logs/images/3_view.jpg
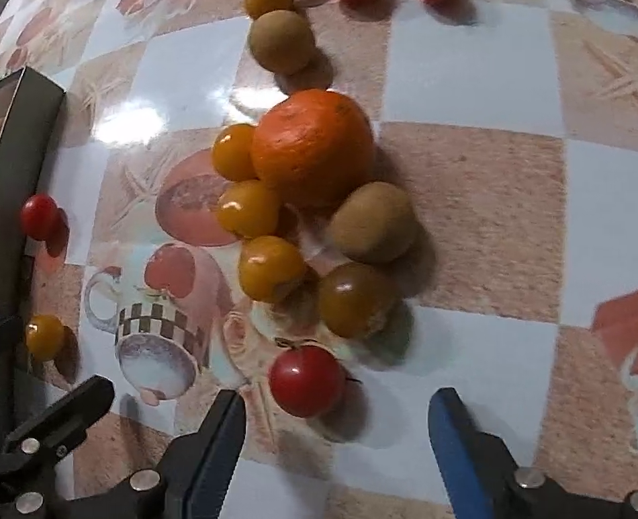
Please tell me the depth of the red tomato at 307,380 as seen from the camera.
4.5 inches
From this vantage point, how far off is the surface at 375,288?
4.5 inches
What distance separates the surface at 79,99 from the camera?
8.1 inches
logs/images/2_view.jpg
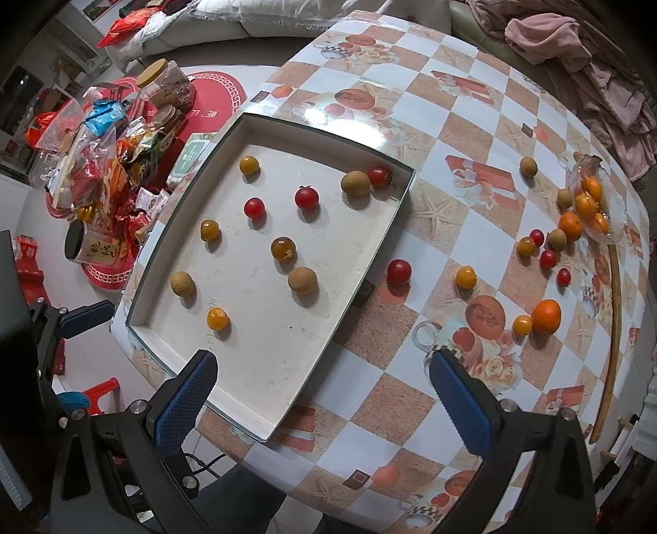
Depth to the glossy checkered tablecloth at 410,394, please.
8.6 inches
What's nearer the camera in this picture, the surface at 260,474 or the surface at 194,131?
the surface at 260,474
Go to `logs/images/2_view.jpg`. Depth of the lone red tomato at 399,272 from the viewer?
8.5 inches
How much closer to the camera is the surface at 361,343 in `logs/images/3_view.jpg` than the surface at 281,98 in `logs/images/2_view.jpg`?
5.8 inches
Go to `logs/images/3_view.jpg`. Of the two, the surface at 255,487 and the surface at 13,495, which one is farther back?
the surface at 255,487
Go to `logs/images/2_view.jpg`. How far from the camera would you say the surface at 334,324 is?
9.1 inches
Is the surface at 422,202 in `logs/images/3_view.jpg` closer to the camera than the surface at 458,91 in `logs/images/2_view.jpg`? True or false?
true
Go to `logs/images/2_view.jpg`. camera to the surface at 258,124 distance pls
9.9 inches
